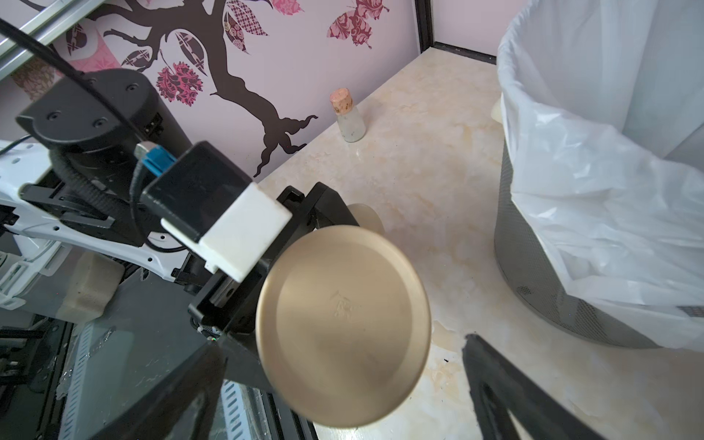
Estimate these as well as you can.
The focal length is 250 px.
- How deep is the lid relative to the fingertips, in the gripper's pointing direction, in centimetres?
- 1.9 centimetres
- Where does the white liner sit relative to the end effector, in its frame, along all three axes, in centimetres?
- right: 11.9 centimetres; up: 3.9 centimetres; forward: 5.8 centimetres
